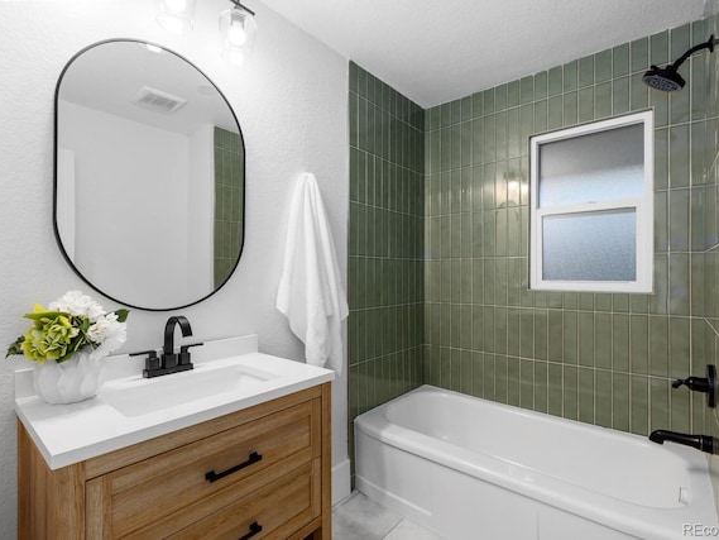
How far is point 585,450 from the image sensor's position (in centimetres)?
204

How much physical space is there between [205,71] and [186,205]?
1.82ft

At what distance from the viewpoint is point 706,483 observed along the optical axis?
61.1 inches

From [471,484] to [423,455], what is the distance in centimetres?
25

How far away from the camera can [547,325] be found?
227cm

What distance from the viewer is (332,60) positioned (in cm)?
211

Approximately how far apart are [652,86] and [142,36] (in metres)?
2.14

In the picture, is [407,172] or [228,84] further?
[407,172]

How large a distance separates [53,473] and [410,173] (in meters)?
2.38

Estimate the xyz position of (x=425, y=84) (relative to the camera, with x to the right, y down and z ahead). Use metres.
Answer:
(0.43, -1.20, 2.47)

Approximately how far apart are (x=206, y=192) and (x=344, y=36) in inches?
45.3

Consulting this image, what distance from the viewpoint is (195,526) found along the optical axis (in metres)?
1.00

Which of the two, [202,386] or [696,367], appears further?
[696,367]

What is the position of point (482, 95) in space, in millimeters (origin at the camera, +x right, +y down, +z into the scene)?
(817, -1163, 2538)

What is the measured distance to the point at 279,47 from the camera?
1820mm

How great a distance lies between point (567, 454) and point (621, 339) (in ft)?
2.27

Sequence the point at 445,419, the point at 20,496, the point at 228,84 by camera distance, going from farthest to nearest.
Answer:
the point at 445,419 > the point at 228,84 > the point at 20,496

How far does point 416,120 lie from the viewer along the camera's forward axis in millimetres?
2729

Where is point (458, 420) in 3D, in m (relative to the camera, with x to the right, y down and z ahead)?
(0.65, 0.99, 2.52)

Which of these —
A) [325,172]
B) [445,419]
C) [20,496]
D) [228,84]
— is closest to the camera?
[20,496]

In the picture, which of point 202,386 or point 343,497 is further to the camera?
point 343,497

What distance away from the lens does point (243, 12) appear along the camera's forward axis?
4.75 ft

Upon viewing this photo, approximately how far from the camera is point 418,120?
9.04 feet
